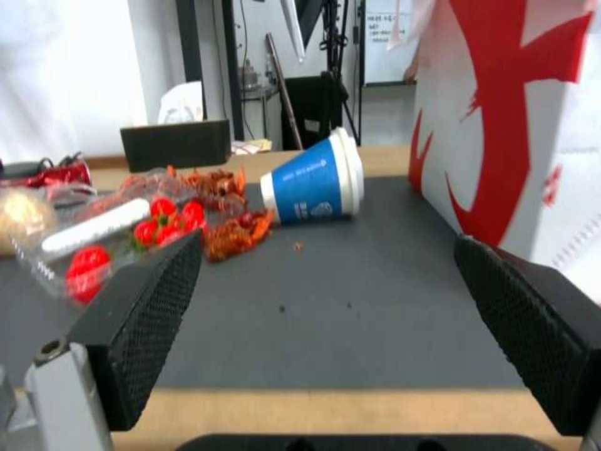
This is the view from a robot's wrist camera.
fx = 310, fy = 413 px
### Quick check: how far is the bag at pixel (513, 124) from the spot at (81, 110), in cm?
90.3 centimeters

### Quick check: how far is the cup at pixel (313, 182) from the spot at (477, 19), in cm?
20.4 centimeters

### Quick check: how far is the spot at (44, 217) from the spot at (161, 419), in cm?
33.6 centimeters

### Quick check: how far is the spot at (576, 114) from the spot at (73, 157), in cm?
95.1 centimeters

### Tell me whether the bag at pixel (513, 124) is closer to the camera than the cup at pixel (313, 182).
yep

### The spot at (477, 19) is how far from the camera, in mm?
269 millimeters

